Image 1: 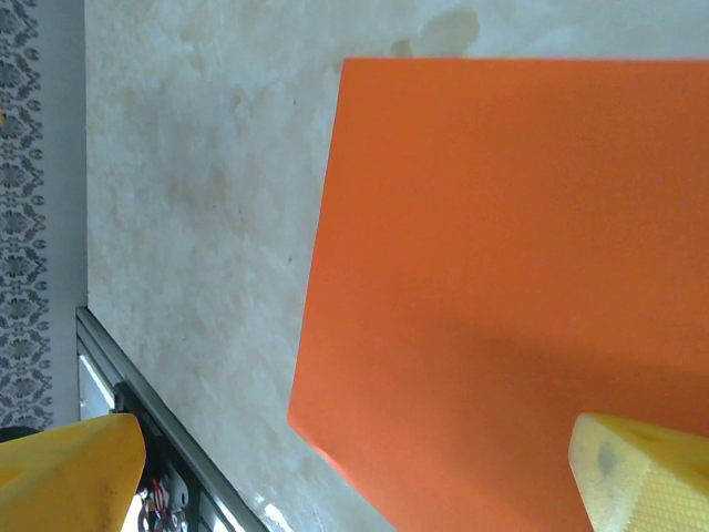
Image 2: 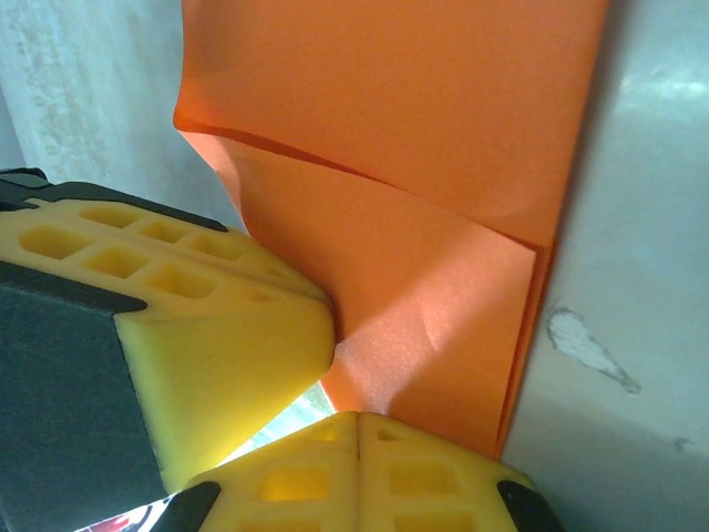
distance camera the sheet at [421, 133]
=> 0.061 m
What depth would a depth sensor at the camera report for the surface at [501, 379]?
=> 0.063 m
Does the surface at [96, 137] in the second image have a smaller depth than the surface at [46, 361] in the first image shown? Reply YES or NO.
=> YES
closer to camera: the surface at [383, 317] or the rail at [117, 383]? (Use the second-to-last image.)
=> the surface at [383, 317]
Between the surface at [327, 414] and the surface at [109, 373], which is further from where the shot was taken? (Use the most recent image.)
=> the surface at [327, 414]
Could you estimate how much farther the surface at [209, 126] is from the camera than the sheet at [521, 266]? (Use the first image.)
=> 0.151 m
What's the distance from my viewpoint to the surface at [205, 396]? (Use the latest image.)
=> 0.071 m
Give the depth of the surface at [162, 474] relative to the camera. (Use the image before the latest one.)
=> 0.387 m
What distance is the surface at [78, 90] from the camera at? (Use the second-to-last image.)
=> 0.553 m
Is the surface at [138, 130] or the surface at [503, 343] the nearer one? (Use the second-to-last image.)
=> the surface at [503, 343]
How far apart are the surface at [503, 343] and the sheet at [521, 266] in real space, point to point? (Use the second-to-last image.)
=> 0.028 m
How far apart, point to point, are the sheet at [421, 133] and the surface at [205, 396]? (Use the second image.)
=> 0.053 m
